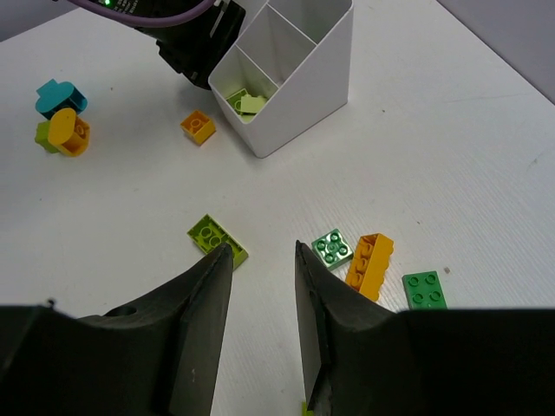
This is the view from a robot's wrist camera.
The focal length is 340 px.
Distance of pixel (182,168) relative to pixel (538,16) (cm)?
44.7 cm
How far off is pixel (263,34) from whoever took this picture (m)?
0.399 m
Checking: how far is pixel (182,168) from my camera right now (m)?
0.440 m
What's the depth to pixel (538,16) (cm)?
37.3 cm
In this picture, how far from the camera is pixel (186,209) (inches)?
16.3 in
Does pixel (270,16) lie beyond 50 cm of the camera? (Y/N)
N
